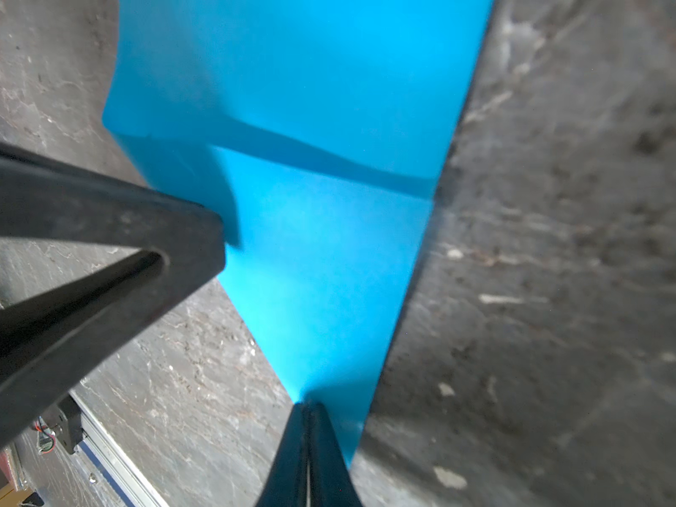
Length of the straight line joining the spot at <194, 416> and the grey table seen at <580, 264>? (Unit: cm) 15.7
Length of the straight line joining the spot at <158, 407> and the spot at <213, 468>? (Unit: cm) 4.4
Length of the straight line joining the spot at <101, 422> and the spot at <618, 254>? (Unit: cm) 30.3
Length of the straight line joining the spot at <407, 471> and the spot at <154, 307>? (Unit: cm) 8.4
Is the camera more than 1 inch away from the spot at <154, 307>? yes
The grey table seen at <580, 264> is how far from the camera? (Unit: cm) 5.5
